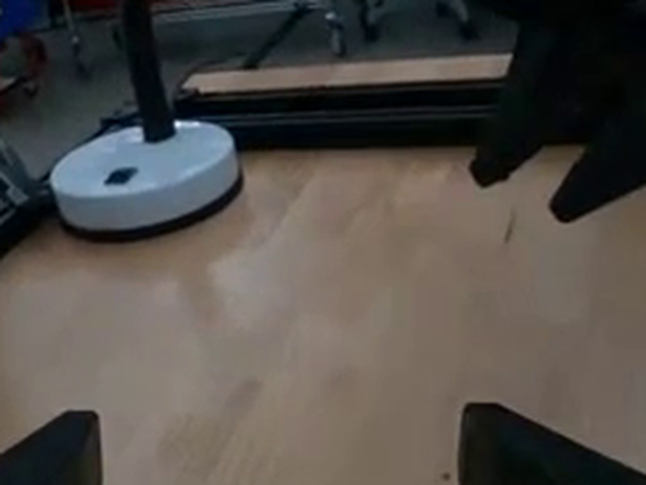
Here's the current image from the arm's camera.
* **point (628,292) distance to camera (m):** 0.41
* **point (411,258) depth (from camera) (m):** 0.46
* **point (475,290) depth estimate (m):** 0.43
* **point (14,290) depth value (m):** 0.49
